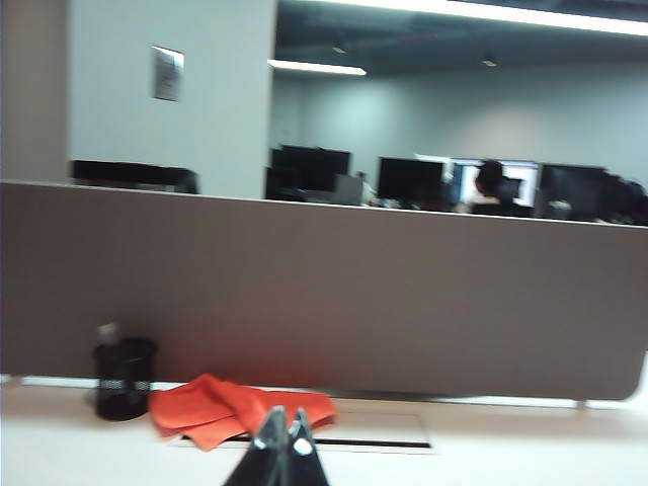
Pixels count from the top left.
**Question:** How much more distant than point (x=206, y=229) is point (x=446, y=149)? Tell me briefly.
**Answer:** How much farther point (x=446, y=149) is than point (x=206, y=229) from the camera: 4885mm.

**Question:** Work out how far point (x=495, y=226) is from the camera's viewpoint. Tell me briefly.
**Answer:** Seen from the camera, point (x=495, y=226) lies at a depth of 768mm.

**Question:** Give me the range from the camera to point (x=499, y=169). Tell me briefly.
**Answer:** The depth of point (x=499, y=169) is 3684mm.

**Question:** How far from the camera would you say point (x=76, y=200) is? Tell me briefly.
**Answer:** The range from the camera to point (x=76, y=200) is 736mm.

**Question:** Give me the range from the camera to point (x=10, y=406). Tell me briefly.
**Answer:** From the viewpoint of this photo, point (x=10, y=406) is 732mm away.

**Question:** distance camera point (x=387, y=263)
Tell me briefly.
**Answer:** The camera is separated from point (x=387, y=263) by 774mm.

